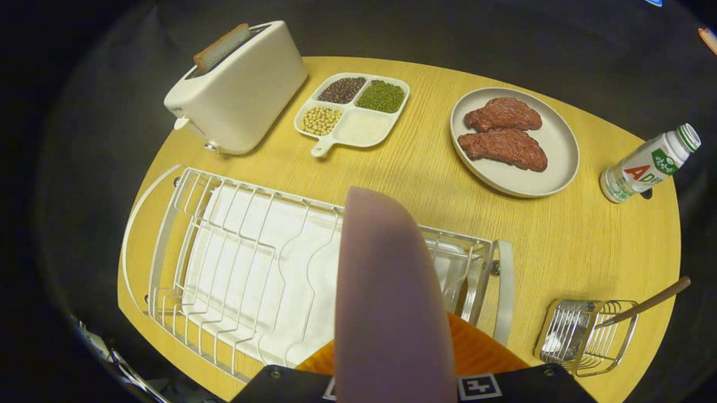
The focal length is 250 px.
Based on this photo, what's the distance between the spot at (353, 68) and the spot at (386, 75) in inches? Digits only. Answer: 2.9
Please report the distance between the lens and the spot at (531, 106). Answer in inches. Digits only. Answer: 12.4
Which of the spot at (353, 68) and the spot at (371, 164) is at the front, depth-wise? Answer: spot at (371, 164)
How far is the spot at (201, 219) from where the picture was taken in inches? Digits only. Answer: 13.5
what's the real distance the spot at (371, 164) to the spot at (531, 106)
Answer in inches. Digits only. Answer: 11.2
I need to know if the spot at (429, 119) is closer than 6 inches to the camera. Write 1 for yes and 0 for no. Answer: 0
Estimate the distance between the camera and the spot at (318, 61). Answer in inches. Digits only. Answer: 18.0
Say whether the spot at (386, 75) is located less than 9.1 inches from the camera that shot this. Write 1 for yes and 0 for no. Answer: 0
